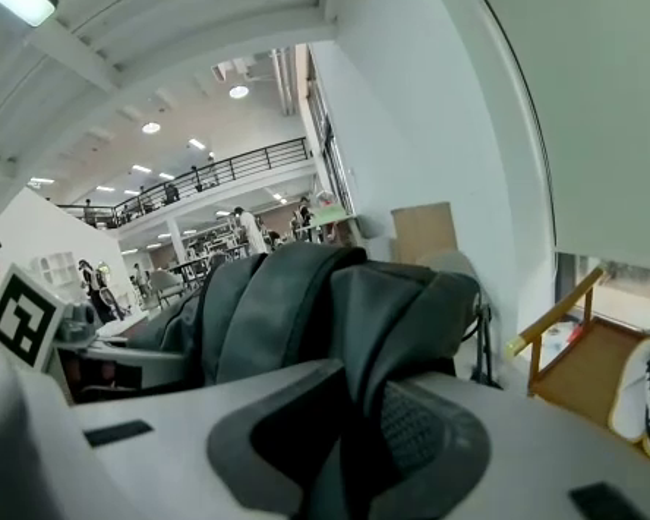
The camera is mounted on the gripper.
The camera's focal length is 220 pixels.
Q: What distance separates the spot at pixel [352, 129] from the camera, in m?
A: 1.91 meters.
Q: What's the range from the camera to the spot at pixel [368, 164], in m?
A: 1.79 meters.
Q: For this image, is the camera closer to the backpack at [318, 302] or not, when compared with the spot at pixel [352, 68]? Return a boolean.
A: True
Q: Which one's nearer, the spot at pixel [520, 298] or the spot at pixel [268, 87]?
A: The spot at pixel [520, 298].
